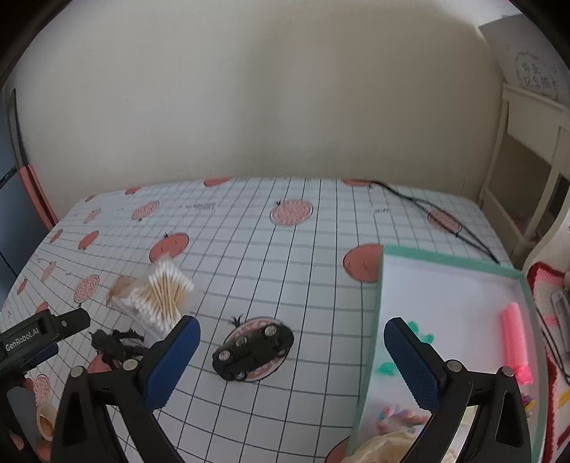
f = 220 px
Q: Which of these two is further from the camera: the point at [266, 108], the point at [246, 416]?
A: point at [266, 108]
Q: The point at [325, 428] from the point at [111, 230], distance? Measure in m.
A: 0.518
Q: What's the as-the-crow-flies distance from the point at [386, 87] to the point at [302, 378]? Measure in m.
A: 0.494
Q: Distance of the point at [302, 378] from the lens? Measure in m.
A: 0.161
